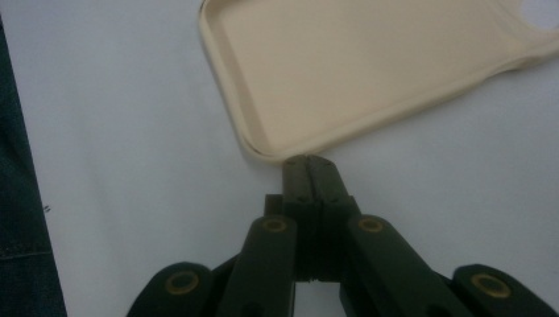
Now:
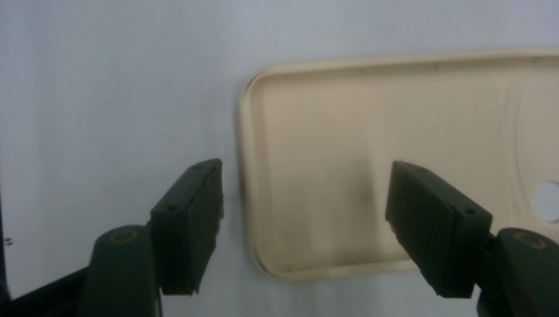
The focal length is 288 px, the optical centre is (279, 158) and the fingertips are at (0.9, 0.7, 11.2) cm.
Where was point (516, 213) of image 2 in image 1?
[508, 33]
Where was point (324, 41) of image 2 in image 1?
out of view
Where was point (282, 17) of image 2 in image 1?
out of view
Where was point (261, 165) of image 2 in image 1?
[236, 80]
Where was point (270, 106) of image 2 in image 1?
[230, 26]
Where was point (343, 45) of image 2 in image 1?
out of view
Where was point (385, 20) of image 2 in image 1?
out of view
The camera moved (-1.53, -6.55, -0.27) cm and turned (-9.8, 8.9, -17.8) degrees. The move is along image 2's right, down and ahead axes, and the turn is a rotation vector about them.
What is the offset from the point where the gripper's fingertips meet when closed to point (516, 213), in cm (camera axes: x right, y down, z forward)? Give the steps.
Match in image 1: (508, 33)
Lens distortion: small
Corrected for the turn = (508, 33) rotated by (9.8, -8.9, 17.8) degrees = (487, 58)
Disparity in y = 58 − 213 = -155 px
Pixels from centre = 58 − 158 = -100 px
Depth = (focal length × move down − pixels from centre × move ahead) ÷ disparity = (288 × (-6.55) − (-100) × (-0.27)) ÷ (-155) = (-1886.4 − 27) ÷ (-155) = -1913.4 ÷ (-155) = 12.3 cm
Right of the camera = (x − centre x) × depth ÷ focal length = (516 − 279) × 12.3 ÷ 288 = 10.1 cm
Down from the camera = (y − centre y) × depth ÷ focal length = (213 − 158) × 12.3 ÷ 288 = 2.3 cm
From the fingertips = (right, down, depth) − fingertips = (10.1, 2.3, 12.3) − (0.9, 0.7, 11.2) = (9.2, 1.6, 1.1) cm
If I closed now, would that point be between the fingertips? no
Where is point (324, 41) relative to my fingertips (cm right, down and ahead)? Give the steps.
Match in image 1: out of view, so can't triangulate
Depth ≈ 11.9 cm
Right of the camera = (x − centre x) × depth ÷ focal length = (324 − 279) × 11.9 ÷ 288 = 1.9 cm
Down from the camera = (y − centre y) × depth ÷ focal length = (41 − 158) × 11.9 ÷ 288 = -4.8 cm
From the fingertips = (right, down, depth) − fingertips = (1.9, -4.8, 11.9) − (0.9, 0.7, 11.2) = (1.0, -5.5, 0.7) cm
If I closed now, would that point be between the fingertips? no
